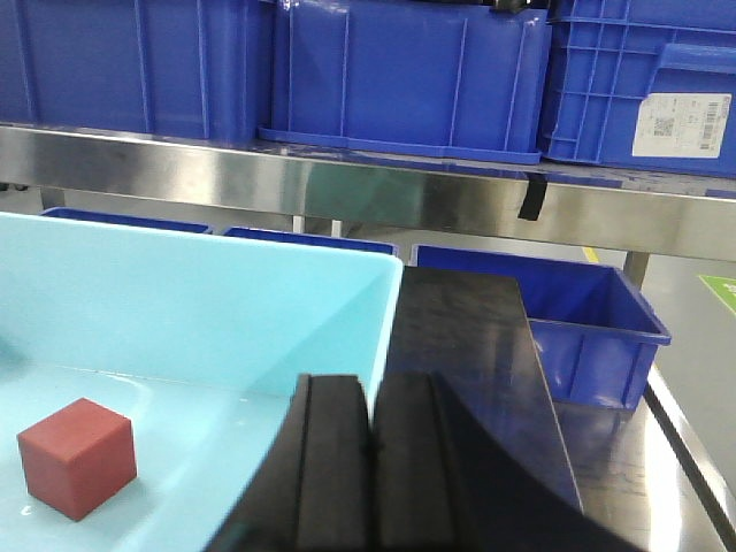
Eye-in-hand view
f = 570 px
Out of the point at x=520, y=63 and the red cube at x=77, y=457, closest to the camera is the red cube at x=77, y=457.
The estimated depth of the point at x=135, y=152 from the camera is 0.56 m.
The segment joining the point at x=135, y=152 and the red cube at x=77, y=457 has a length of 0.38 m.
In this photo, of the point at x=508, y=153 and the point at x=570, y=434, the more distant one is the point at x=570, y=434.
Between the point at x=225, y=253 and the point at x=165, y=535, the one that comes first in depth is the point at x=165, y=535.
